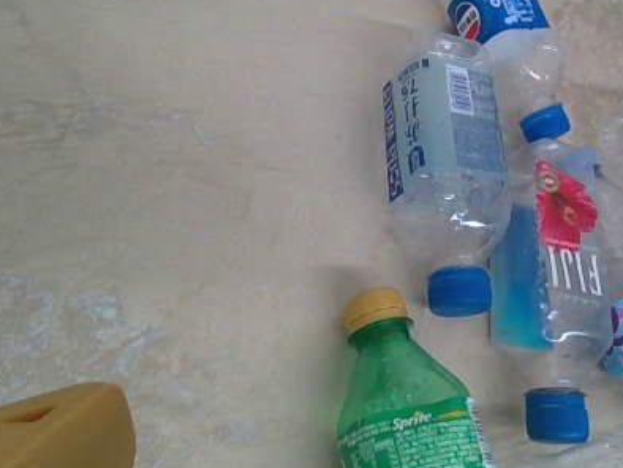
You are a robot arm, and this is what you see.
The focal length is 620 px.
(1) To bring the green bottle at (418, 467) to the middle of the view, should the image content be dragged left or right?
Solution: left
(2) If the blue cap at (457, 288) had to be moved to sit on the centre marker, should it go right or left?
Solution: left
